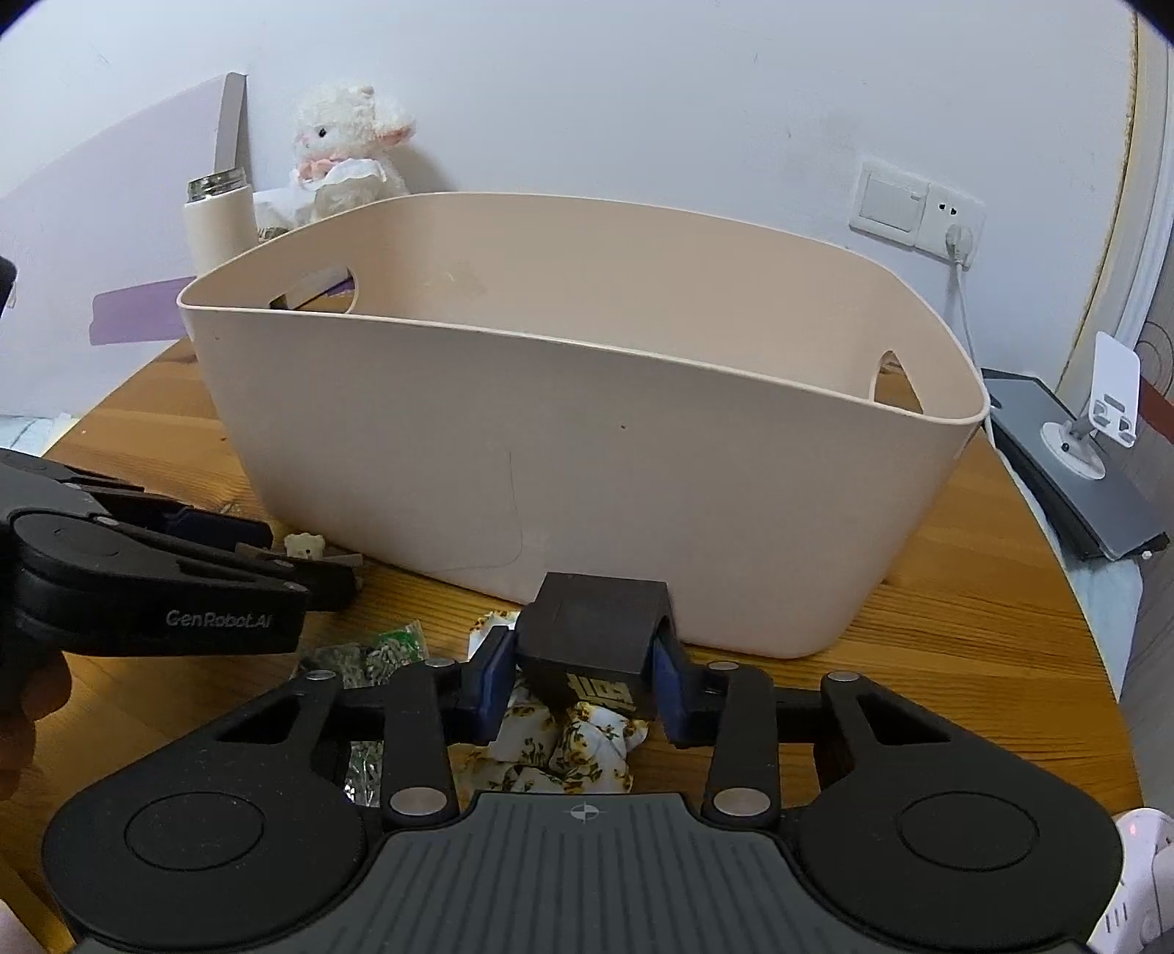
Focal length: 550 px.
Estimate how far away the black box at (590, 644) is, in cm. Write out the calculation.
Actual span: about 3.5 cm
Opposite edges: (517, 639), (650, 649)
Apparent span = sqrt((650 - 517)^2 + (649 - 639)^2) = 133 px
Depth = focal length * actual span / apparent span = 550 * 3.5 / 133 = 14.5 cm
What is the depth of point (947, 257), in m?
0.522
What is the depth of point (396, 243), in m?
0.301
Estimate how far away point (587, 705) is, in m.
0.140
